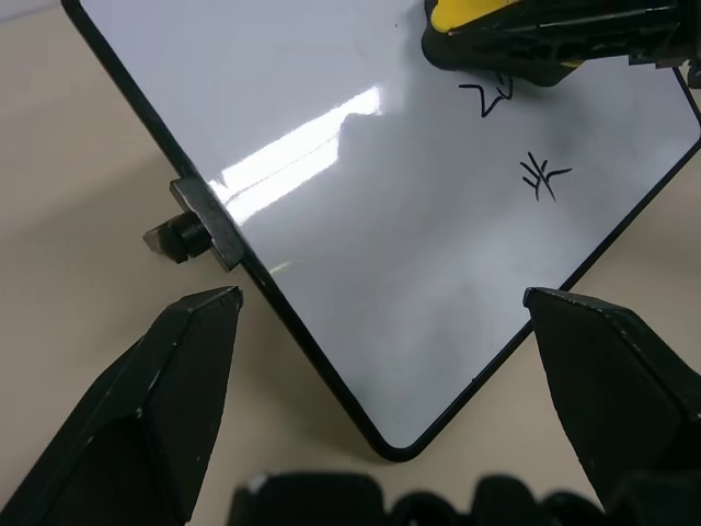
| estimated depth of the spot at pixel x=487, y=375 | 0.17 m |
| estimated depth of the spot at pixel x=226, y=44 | 0.15 m |
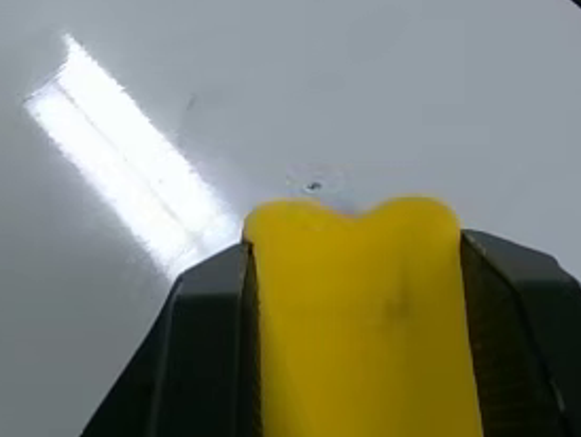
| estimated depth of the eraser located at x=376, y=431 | 0.09 m |
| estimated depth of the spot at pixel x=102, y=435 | 0.07 m |
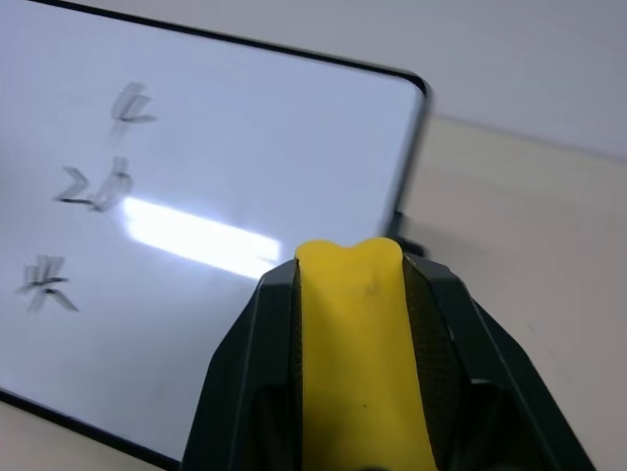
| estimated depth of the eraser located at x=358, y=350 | 0.09 m |
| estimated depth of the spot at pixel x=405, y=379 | 0.09 m |
